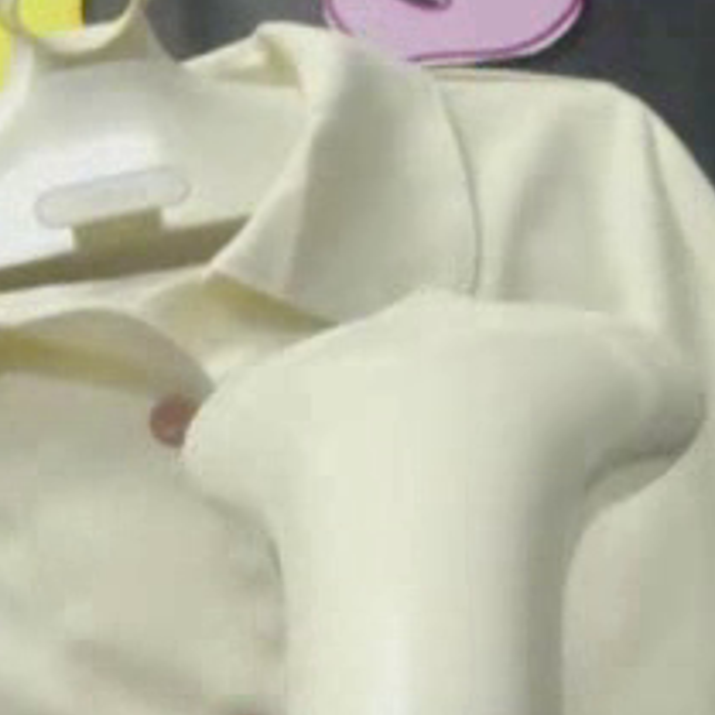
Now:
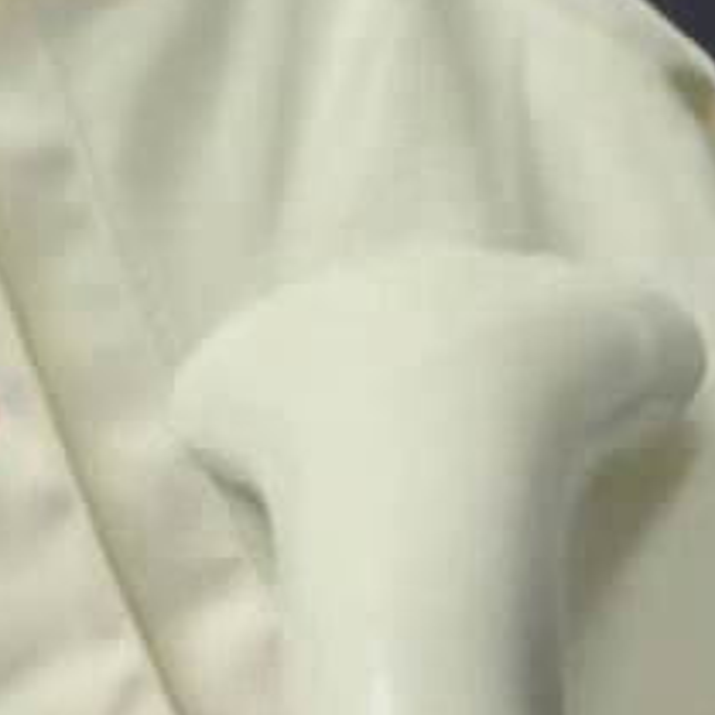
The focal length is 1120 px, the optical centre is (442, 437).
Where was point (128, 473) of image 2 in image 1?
out of view
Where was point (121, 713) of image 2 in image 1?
out of view
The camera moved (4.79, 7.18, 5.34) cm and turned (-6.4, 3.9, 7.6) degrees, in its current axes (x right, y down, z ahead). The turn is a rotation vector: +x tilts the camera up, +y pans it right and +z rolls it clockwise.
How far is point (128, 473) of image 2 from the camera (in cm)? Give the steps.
Same point in image 1: out of view, so can't triangulate
Estimated depth: about 23.3 cm
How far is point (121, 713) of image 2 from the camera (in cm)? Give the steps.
Same point in image 1: out of view, so can't triangulate
Estimated depth: about 21.5 cm
